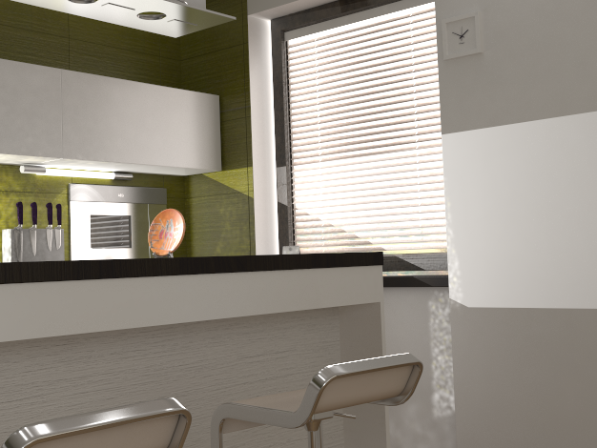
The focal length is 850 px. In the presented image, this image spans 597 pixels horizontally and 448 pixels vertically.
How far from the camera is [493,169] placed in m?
3.59

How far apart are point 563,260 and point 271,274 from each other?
4.18ft

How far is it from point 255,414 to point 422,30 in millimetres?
12159

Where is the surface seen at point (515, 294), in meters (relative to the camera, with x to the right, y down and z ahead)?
(0.89, 0.29, 3.53)

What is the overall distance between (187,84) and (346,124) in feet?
3.59

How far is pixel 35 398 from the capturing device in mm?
2356

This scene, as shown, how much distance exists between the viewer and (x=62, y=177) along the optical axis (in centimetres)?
434

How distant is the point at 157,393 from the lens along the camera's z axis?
269 centimetres

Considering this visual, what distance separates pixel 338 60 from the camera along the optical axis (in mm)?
4505

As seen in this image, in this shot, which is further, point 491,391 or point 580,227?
point 491,391

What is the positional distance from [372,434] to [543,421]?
2.31ft

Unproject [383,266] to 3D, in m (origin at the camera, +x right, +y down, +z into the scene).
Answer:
(0.43, 0.21, 4.27)

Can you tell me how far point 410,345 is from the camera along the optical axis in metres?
3.99

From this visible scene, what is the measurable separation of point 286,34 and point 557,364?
2.35m

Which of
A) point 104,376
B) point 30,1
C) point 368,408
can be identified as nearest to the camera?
point 104,376

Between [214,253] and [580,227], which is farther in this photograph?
[214,253]

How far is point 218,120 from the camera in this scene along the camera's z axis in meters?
4.77

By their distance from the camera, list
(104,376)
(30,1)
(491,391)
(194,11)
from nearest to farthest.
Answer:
(104,376), (30,1), (194,11), (491,391)

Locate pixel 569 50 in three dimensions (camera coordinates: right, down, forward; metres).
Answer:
(1.08, -0.69, 3.38)

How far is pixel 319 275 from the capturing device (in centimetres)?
303

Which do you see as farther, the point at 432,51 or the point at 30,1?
the point at 432,51

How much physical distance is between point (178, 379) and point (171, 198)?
89.5 inches

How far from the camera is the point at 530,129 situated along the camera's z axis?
11.4ft
